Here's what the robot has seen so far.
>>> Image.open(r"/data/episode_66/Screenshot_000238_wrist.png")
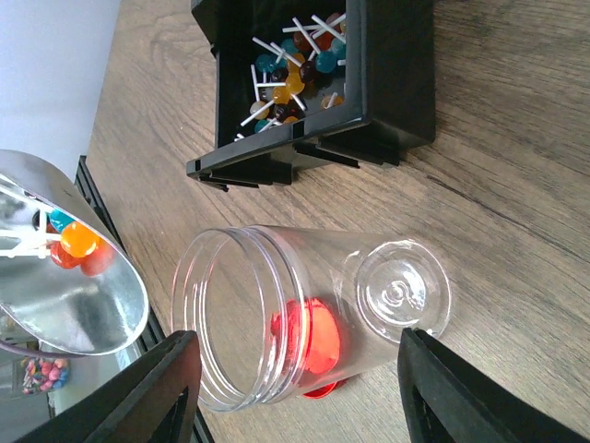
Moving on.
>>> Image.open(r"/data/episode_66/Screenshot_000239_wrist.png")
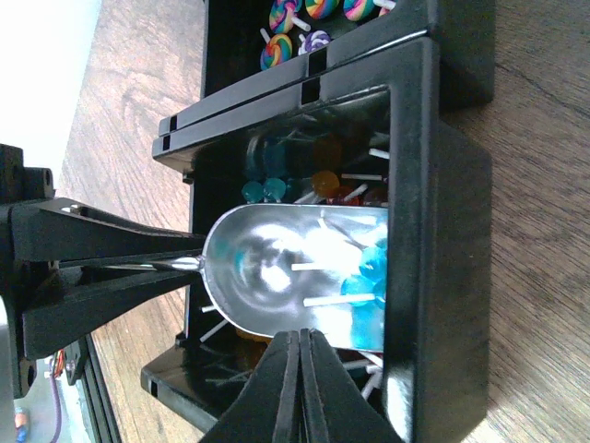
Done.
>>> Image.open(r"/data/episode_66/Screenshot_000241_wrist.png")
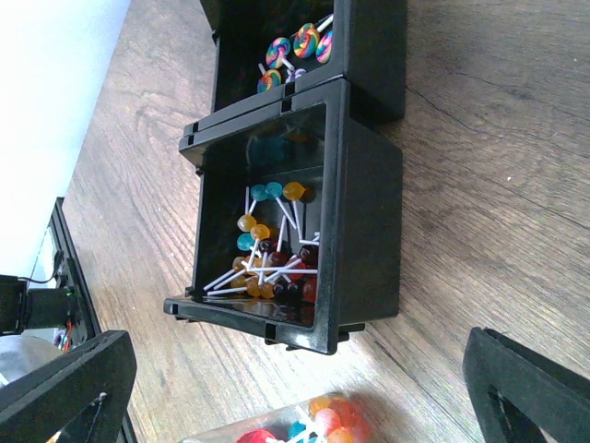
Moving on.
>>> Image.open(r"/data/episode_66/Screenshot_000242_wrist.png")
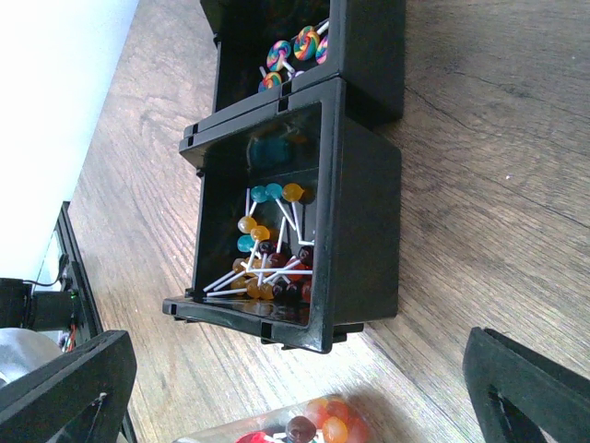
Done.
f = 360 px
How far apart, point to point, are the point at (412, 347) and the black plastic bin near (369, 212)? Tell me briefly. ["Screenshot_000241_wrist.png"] About 8.3cm.
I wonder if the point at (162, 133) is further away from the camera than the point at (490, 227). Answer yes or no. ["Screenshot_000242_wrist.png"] yes
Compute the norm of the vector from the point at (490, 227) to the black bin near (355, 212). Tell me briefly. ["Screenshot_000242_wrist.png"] 7.1cm or so.
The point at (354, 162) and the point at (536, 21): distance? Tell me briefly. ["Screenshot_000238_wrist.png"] Around 10.3cm, point to point.
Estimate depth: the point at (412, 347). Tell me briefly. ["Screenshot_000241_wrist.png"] Around 20.2cm.
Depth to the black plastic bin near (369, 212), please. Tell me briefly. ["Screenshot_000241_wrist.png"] 18.3cm.
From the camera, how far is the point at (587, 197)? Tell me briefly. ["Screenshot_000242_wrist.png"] Roughly 15.5cm.
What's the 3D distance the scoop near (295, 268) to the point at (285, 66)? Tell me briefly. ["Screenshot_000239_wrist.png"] That's roughly 8.5cm.
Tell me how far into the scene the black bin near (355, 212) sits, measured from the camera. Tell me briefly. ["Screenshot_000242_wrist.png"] It's roughly 17.4cm from the lens.
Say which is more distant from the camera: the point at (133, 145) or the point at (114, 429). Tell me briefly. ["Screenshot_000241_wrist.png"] Looks like the point at (133, 145).
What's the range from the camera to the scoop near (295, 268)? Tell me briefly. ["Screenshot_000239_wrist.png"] I'd say 16.4cm.
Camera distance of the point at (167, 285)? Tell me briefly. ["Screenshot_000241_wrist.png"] It's about 39.8cm away.
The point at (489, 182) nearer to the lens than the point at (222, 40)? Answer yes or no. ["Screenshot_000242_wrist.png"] yes
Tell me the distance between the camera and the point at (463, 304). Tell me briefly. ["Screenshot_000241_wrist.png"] 18.7cm from the camera.
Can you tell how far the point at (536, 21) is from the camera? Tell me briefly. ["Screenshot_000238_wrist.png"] 16.2cm, roughly.
